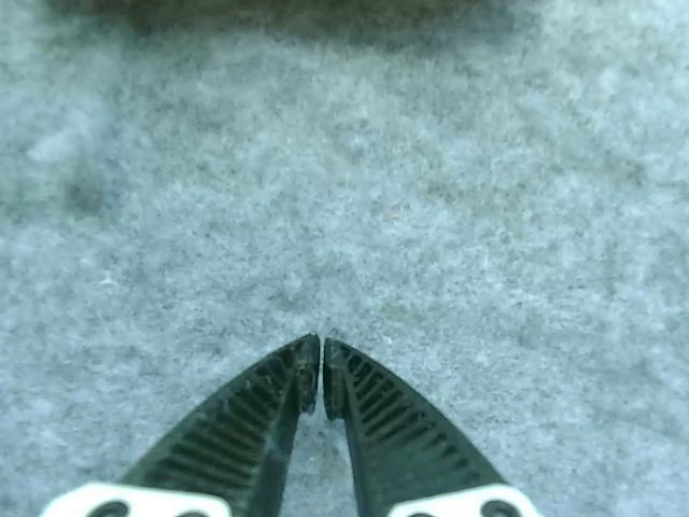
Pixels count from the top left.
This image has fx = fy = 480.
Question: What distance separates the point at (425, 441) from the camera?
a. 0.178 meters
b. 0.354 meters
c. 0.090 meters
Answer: c

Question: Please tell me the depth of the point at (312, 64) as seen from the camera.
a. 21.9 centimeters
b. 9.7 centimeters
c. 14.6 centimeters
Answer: c

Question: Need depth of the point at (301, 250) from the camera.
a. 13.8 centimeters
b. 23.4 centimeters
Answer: a

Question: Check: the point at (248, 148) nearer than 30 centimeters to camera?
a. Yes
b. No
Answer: a

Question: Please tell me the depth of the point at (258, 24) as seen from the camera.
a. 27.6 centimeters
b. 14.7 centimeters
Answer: b

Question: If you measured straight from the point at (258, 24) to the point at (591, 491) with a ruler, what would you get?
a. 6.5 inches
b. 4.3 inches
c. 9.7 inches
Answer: a

